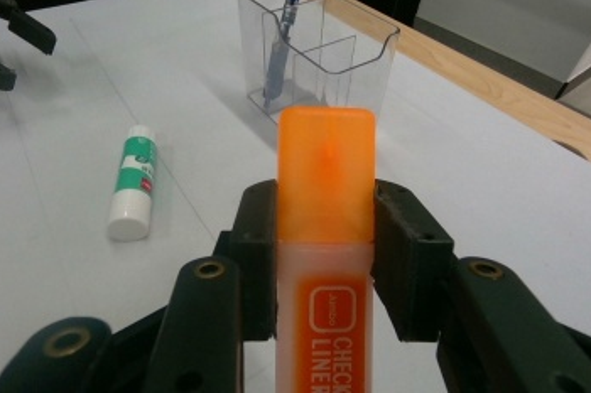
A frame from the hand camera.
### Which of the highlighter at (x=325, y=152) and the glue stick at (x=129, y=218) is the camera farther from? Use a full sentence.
Comparing the highlighter at (x=325, y=152) with the glue stick at (x=129, y=218), the object at greater depth is the glue stick.

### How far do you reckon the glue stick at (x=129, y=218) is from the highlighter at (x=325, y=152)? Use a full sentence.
The Euclidean distance from the glue stick at (x=129, y=218) to the highlighter at (x=325, y=152) measures 0.179 meters.

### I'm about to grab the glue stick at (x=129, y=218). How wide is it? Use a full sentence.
The glue stick at (x=129, y=218) is approximately 0.023 meters in width.

